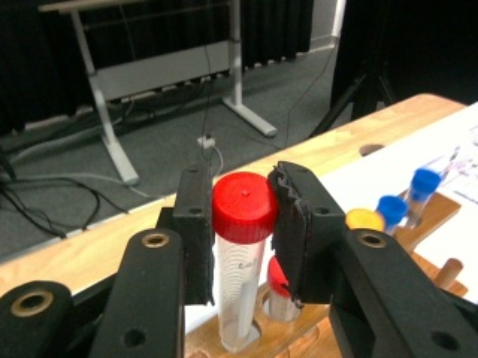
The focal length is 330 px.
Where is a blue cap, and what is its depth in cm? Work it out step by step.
Position in the image: (392, 206)
Opposite edges: (384, 195), (399, 221)
Apparent size = sqrt((399 - 384)^2 + (221 - 195)^2) = 30 px
Actual size ≈ 1.7 cm
Depth = focal length * actual size / apparent size = 330 * 1.7 / 30 = 18.7 cm
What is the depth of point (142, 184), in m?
1.42
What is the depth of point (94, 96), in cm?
146.8
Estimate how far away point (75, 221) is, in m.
1.26
